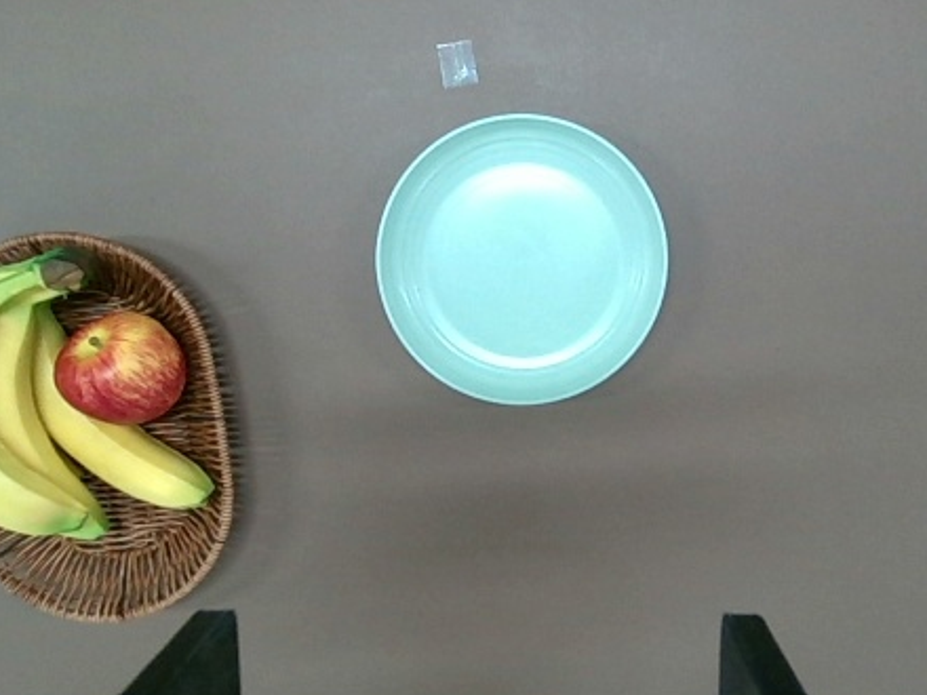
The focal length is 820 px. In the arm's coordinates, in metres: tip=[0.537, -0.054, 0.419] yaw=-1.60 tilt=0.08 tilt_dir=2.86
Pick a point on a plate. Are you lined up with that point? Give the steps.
Plate: at (519, 239)
Where the gripper would land: (530, 315)
Gap right in the picture ≈ -0.006 m
Gap up in the picture ≈ 0.054 m
Picture right, in the arm's axes = (cos(yaw), sin(yaw)) = (cos(-1.60), sin(-1.60)) = (-0.029, -1.000)
Picture up, in the arm's axes = (-sin(yaw), cos(yaw)) = (1.000, -0.029)
Move = gap right × picture right + gap up × picture up = -0.006 × (-0.029, -1.000) + 0.054 × (1.000, -0.029) = (0.054, 0.004) m
Target = tip + move = (0.537, -0.054) + (0.054, 0.004) = (0.591, -0.050) m
Length of the move = √(0.054² + 0.004²) = 0.054 m
Lined up (within 0.02 m)? 0.054 ≥ 0.02, so no
